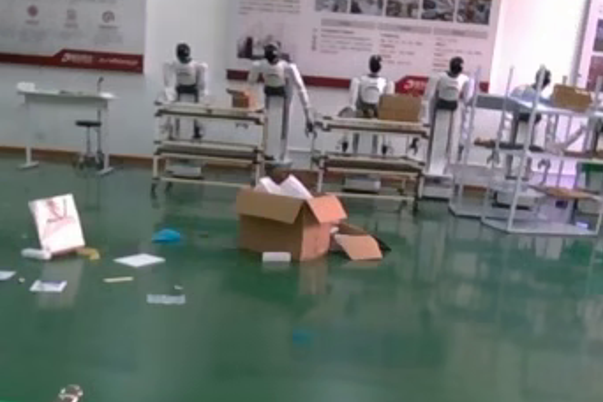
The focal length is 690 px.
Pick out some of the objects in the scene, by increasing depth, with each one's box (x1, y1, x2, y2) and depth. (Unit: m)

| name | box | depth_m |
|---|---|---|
| brown cardboard box | [236, 189, 346, 261] | 4.350 |
| brown cardboard box | [227, 90, 259, 109] | 6.619 |
| metal rack | [152, 102, 268, 194] | 6.746 |
| metal rack | [310, 116, 428, 208] | 6.773 |
| brown cardboard box | [379, 95, 421, 123] | 6.816 |
| white humanoid robot | [425, 56, 473, 176] | 6.944 |
| white humanoid robot | [249, 44, 316, 162] | 7.059 |
| white humanoid robot | [162, 42, 208, 141] | 7.106 |
| white standing desk | [18, 83, 115, 173] | 7.581 |
| black stool | [76, 120, 104, 169] | 7.722 |

